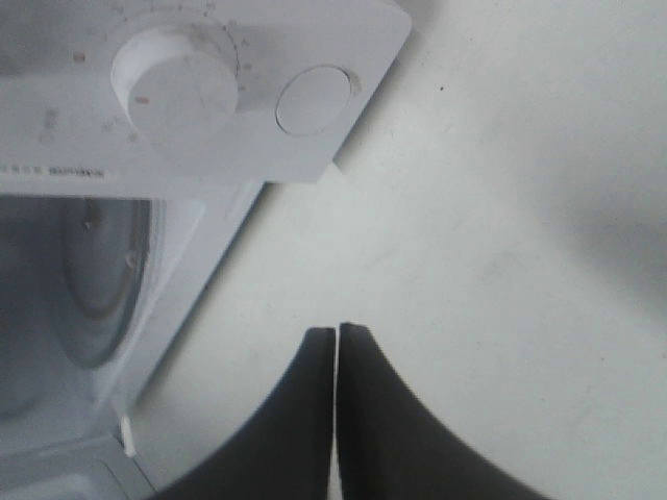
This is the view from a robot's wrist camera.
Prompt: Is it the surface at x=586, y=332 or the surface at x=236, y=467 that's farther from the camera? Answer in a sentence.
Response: The surface at x=586, y=332 is deeper.

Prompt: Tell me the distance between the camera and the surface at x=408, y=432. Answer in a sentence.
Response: I'd say 7.5 cm.

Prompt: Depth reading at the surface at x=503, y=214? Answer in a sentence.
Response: It's roughly 20.3 cm from the lens.

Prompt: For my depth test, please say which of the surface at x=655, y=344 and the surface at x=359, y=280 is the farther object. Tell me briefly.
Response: Farther: the surface at x=359, y=280

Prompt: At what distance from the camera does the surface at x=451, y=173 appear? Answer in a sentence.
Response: It's roughly 22.1 cm from the lens.

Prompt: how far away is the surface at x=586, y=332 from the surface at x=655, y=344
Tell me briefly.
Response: ~2.1 cm

